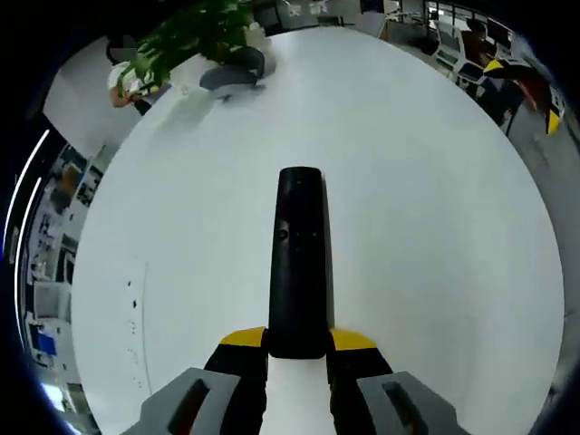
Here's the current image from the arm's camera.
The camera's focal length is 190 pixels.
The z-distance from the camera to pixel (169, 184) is 24 cm.
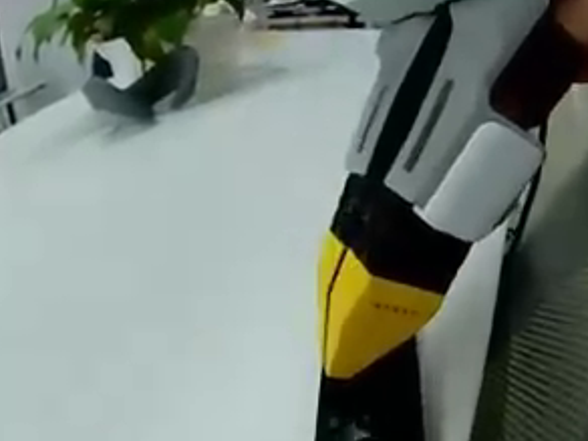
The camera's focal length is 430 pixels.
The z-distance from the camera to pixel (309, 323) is 20 cm.
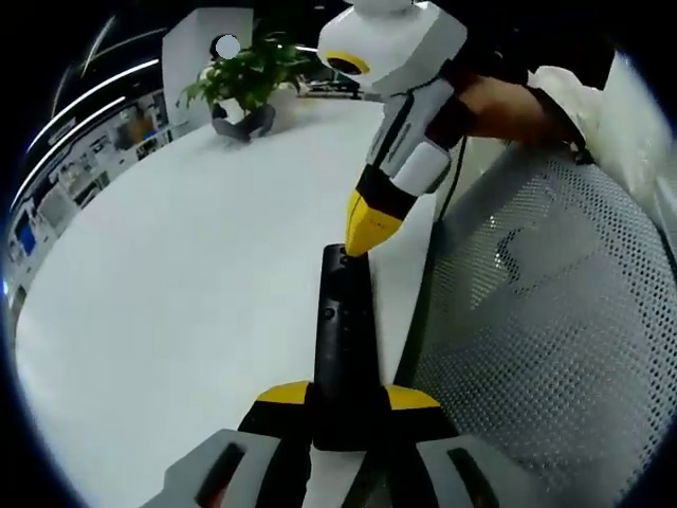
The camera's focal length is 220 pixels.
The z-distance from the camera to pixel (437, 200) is 27 cm.
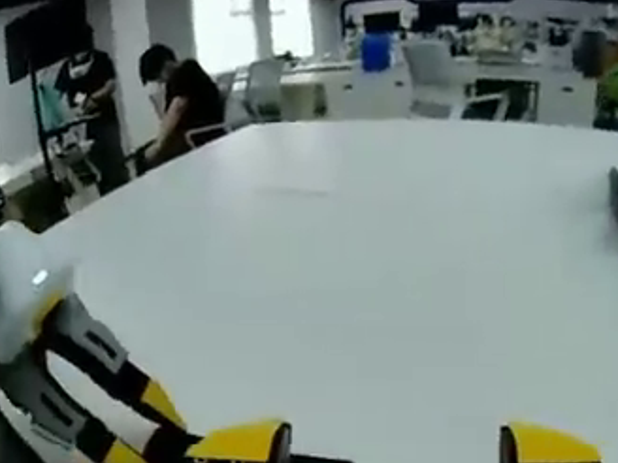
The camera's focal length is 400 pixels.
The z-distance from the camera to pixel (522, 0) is 365 cm.
